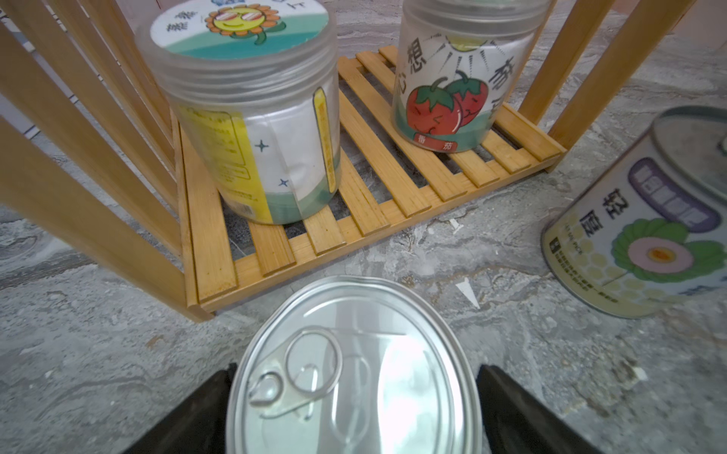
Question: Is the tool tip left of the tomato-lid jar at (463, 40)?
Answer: Yes

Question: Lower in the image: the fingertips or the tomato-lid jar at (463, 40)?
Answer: The fingertips

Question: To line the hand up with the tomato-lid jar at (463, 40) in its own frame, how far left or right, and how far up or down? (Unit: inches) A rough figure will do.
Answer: right 2 and up 4

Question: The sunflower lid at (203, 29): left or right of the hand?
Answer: left

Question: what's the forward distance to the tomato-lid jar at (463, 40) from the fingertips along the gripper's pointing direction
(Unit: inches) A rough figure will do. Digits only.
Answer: 4

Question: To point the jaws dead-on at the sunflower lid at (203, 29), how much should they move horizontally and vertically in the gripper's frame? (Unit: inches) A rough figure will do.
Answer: left 2 and up 4

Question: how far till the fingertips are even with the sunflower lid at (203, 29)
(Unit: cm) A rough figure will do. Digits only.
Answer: 6

